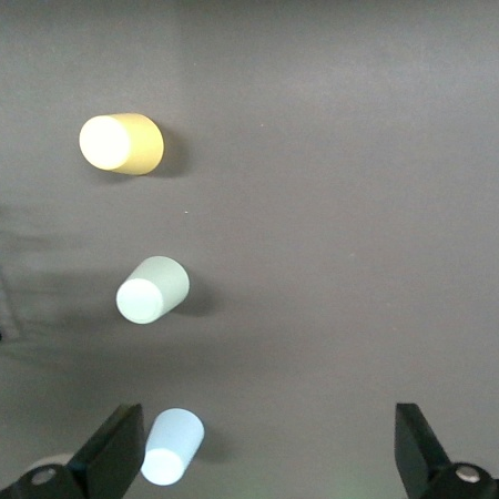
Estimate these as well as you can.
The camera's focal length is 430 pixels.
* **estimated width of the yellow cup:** 6.4 cm
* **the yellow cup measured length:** 10.1 cm
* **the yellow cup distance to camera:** 46.3 cm
